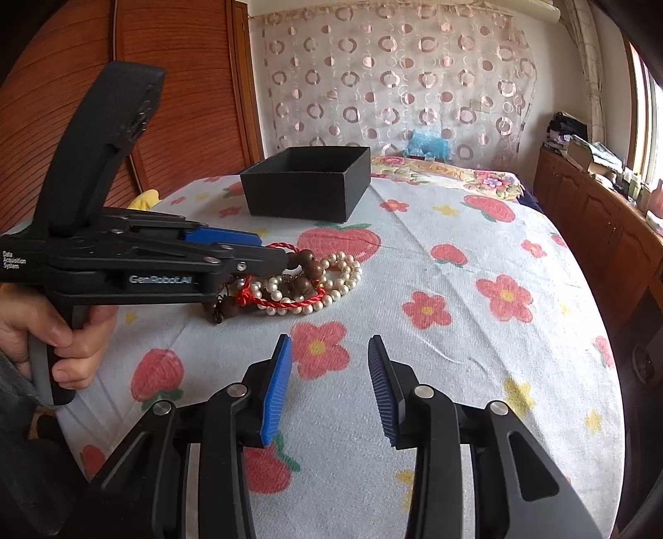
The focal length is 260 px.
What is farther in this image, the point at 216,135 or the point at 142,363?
the point at 216,135

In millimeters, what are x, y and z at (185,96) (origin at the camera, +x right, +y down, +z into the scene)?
(-641, -810, 776)

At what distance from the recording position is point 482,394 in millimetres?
119

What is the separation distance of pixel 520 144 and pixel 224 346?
2.29m

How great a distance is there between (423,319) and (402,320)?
1.5 centimetres

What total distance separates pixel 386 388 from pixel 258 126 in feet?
8.34

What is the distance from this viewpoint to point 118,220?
109mm

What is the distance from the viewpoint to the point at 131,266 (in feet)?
0.24

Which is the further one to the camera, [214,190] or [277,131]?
[277,131]

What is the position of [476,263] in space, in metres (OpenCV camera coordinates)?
(0.132, -0.014, 0.204)

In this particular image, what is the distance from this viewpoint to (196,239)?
0.517 feet

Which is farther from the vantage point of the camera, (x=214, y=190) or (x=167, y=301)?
(x=214, y=190)

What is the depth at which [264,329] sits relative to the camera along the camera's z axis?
170mm

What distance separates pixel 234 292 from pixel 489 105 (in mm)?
2163

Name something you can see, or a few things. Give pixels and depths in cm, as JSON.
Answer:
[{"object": "tabletop", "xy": [476, 340], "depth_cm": 14.7}]

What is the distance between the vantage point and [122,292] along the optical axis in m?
0.07

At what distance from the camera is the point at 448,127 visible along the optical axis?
1.61 metres

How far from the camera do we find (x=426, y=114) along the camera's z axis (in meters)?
1.61
